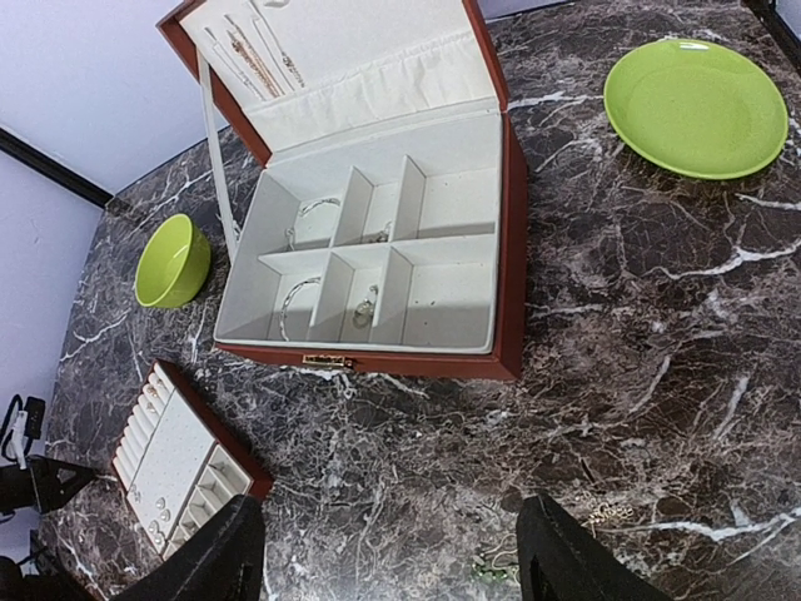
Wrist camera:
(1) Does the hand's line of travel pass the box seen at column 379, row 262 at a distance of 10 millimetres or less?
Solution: no
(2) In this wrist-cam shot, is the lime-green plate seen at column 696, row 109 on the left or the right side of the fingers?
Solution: right
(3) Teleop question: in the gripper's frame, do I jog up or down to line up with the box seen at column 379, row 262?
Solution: To aim directly at the box seen at column 379, row 262, the end effector must shift, in its own frame, down.
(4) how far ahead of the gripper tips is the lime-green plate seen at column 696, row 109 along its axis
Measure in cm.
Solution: Approximately 22.7 centimetres.
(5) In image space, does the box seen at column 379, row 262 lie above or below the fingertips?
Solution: The box seen at column 379, row 262 appears above the fingertips in the camera image.
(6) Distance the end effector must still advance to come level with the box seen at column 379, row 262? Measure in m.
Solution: Estimated 0.249 metres.
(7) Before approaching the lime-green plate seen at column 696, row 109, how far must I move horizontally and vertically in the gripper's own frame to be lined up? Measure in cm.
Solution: Move the gripper 23.6 centimetres to the right and 11.3 centimetres up.
